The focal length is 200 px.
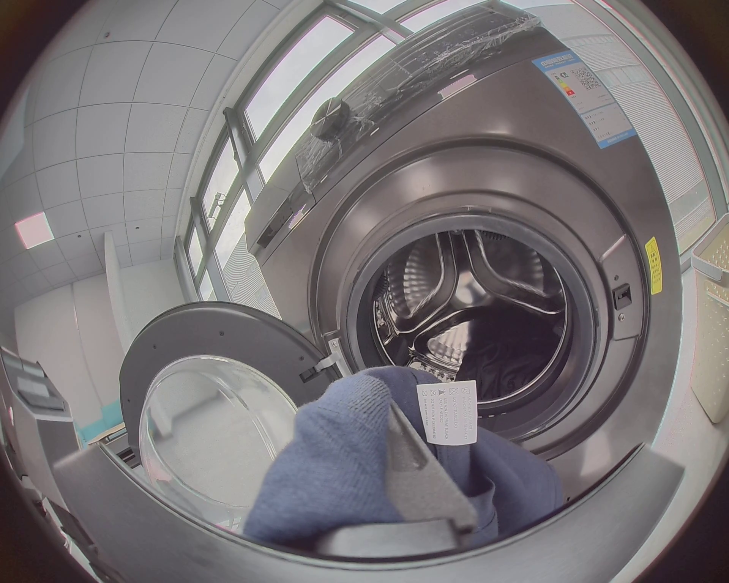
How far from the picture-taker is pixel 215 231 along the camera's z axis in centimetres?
194.9

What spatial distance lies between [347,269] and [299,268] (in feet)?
0.30

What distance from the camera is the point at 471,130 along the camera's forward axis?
0.14 meters

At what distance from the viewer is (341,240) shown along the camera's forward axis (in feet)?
0.85

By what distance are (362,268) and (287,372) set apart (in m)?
0.19

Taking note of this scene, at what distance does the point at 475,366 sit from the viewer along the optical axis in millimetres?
392

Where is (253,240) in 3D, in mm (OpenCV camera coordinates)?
(-224, -100, 353)

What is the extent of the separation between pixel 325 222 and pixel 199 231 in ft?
9.55

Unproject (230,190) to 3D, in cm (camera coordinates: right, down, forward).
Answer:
(-134.5, -99.4, 159.0)

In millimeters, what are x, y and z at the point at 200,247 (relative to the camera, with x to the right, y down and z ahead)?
(-2167, -569, 2080)

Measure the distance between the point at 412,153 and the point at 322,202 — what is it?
13.2 centimetres

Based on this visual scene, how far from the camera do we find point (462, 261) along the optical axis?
1.430ft

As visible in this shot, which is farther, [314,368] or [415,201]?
[314,368]

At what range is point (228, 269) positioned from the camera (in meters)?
2.03

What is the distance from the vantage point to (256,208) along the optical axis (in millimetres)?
339

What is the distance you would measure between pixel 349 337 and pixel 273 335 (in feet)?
0.38

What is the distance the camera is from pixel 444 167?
171mm

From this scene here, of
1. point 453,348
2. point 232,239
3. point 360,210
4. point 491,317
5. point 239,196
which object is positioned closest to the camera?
point 360,210

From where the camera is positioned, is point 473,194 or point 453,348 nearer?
point 473,194

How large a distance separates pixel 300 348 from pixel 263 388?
8.5 cm

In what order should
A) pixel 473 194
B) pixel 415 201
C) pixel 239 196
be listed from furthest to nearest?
pixel 239 196, pixel 415 201, pixel 473 194

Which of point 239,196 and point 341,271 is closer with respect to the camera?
point 341,271

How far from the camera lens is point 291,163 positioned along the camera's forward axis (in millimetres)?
264
